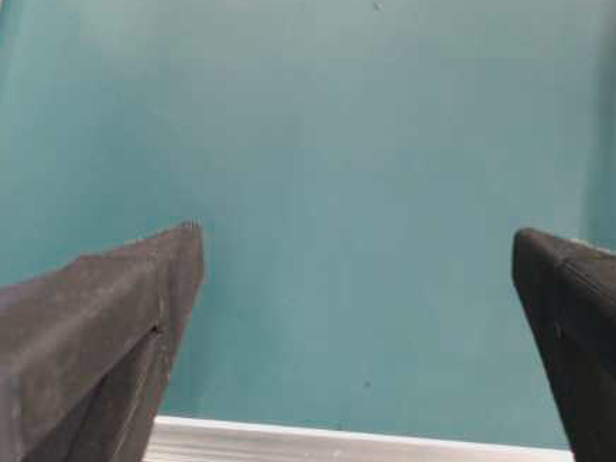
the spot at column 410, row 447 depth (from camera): 0.215 m.
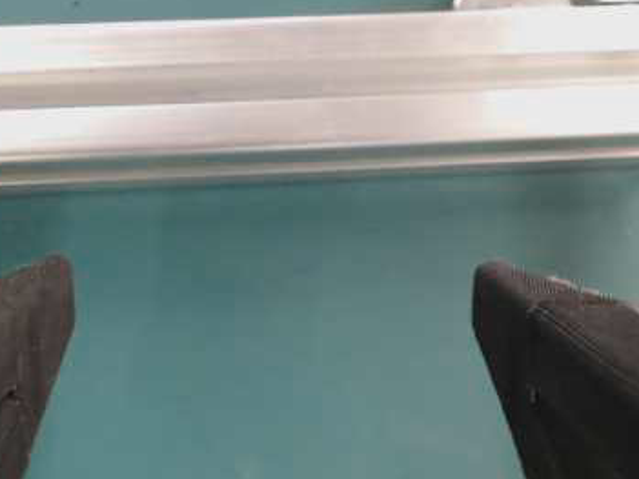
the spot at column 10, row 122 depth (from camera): 0.238 m.
